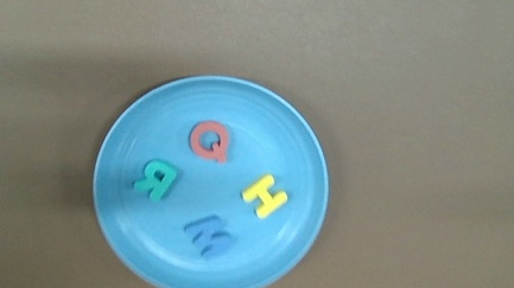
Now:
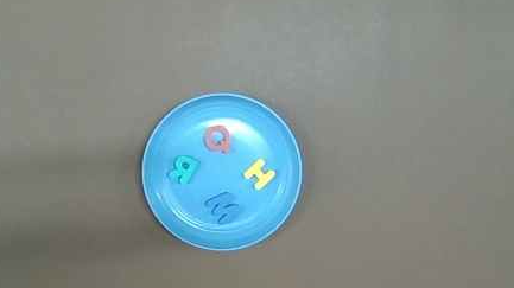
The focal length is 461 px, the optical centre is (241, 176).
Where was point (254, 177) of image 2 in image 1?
[257, 199]
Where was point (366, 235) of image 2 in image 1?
[402, 286]
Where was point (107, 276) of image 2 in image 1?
out of view
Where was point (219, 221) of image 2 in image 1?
[202, 254]
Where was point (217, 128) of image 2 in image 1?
[210, 125]
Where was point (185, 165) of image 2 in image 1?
[159, 174]
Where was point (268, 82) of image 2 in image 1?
[293, 63]
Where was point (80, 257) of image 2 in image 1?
[4, 286]
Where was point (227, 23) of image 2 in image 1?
out of view
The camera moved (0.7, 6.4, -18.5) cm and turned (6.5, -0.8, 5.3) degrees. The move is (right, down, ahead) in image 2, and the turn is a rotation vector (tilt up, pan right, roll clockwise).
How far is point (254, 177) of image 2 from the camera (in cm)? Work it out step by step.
In image 1: (257, 199)
Lens distortion: small
Without the rotation = (257, 199) rotated by (-6.5, 0.8, -5.3) degrees = (268, 250)
Shift in y = 250 - 177 = 73 px
Pixels from centre = 250 - 176 = 74 px
Depth = (focal length * move down - pixels from centre * move ahead) / shift = (461 * 6.4 - 74 * (-18.5)) / 73 = (2950.4 - (-1369)) / 73 = 4319.4 / 73 = 59.2 cm
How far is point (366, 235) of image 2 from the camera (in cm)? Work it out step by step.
In image 1: (402, 286)
Lens distortion: small
Without the rotation = (402, 286) rotated by (-6.5, 0.8, -5.3) degrees = (427, 327)
Shift in y = 327 - 235 = 92 px
Pixels from centre = 327 - 176 = 151 px
Depth = (focal length * move down - pixels from centre * move ahead) / shift = (461 * 6.4 - 151 * (-18.5)) / 92 = (2950.4 - (-2793.5)) / 92 = 5743.9 / 92 = 62.4 cm
